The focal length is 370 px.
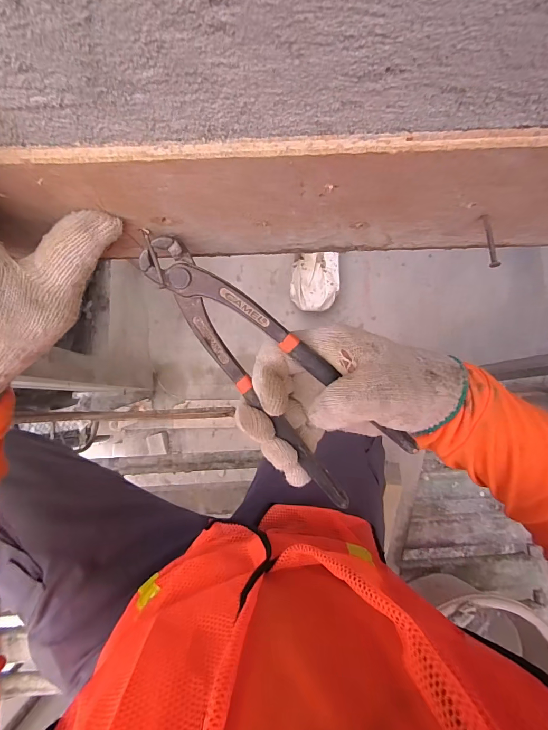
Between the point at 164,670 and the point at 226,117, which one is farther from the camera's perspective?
the point at 164,670

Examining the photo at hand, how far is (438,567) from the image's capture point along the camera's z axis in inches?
30.44

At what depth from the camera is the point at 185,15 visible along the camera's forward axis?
0.111 m

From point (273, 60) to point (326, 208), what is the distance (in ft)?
0.285

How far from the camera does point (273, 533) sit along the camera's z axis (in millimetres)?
447

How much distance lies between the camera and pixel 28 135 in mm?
158

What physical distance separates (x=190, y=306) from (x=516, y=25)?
0.194 meters

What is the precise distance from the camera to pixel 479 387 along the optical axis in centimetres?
25.9

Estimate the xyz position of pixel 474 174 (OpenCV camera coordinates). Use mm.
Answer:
(97, -92, 181)

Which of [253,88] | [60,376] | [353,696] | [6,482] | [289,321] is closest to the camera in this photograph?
[253,88]

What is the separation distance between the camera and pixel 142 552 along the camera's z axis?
483mm

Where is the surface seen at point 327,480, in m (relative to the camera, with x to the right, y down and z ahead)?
(0.039, 0.083, 0.266)

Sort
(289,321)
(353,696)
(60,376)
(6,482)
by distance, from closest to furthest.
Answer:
(353,696)
(6,482)
(60,376)
(289,321)

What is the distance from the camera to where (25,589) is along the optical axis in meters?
0.421

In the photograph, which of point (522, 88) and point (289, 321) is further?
point (289, 321)

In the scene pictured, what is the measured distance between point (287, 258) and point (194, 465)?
2.014m

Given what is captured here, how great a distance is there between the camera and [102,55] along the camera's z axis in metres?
0.123

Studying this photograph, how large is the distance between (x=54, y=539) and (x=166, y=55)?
0.498 meters

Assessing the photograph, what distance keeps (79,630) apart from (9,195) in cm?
46.8

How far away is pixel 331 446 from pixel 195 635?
346 millimetres

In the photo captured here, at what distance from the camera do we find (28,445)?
49.8 centimetres

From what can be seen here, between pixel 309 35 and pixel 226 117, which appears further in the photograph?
pixel 226 117

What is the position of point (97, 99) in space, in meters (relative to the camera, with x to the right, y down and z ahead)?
(-0.067, -0.100, 0.140)
